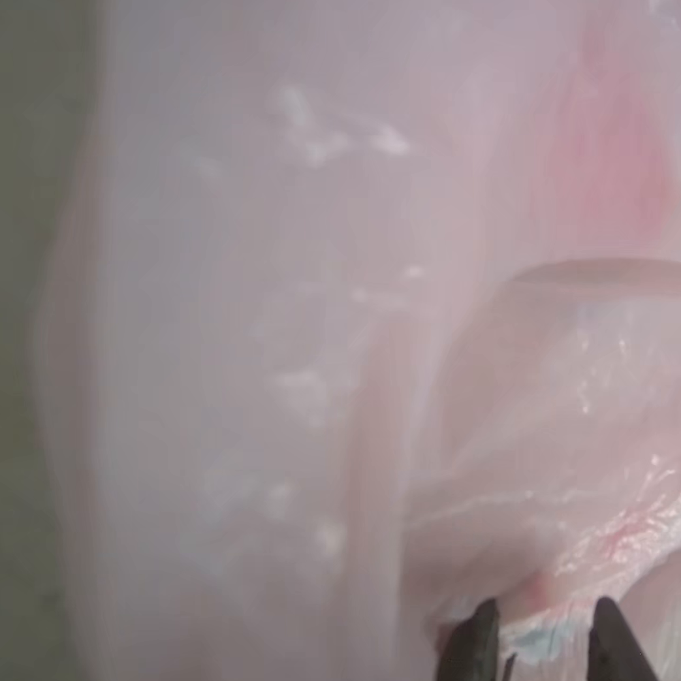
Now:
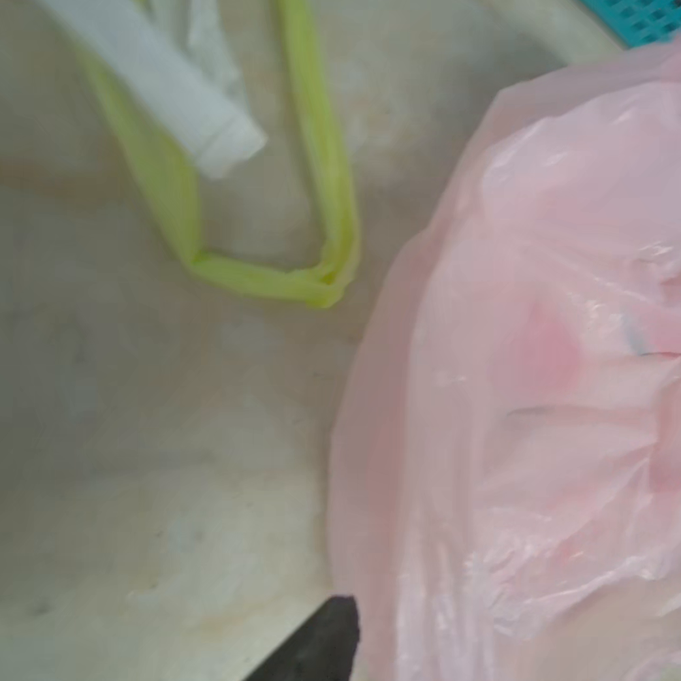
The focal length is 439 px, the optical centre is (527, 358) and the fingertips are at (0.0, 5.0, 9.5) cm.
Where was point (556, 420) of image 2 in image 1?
[645, 284]
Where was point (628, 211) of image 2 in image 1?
out of view
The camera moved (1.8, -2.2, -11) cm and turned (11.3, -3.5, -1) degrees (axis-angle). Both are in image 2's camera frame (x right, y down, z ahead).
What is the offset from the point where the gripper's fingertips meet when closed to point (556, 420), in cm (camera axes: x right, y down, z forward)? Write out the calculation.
Same point in image 1: (645, 284)
Lens distortion: small
With the camera's turn undone = (645, 284) rotated by (-11.3, 3.5, 1) degrees = (673, 373)
Parallax in x = 673 − 556 = 117 px
Pixels from centre = 673 − 527 = 146 px
Depth = (focal length × move right − pixels from centre × move ahead) ÷ parallax = (439 × 1.8 − 146 × (-11)) ÷ 117 = (790.2 − (-1606)) ÷ 117 = 2396.2 ÷ 117 = 20.5 cm
Right of the camera ≈ 1.4 cm
Down from the camera ≈ 2.7 cm
Offset = (right, down, depth) − fingertips = (1.4, 2.7, 20.5) − (0.0, 5.0, 9.5) = (1.4, -2.3, 11.0) cm
If I closed now, would that point be between the fingertips? no
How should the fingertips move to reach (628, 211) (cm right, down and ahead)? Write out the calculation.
Same point in image 1: out of view, so can't triangulate
Depth by eye ≈ 18.0 cm
Right of the camera ≈ 4.1 cm
Down from the camera ≈ -5.6 cm
Offset = (right, down, depth) − fingertips = (4.1, -5.6, 18.0) − (0.0, 5.0, 9.5) = (4.1, -10.6, 8.5) cm
If I closed now, would that point be between the fingertips? no
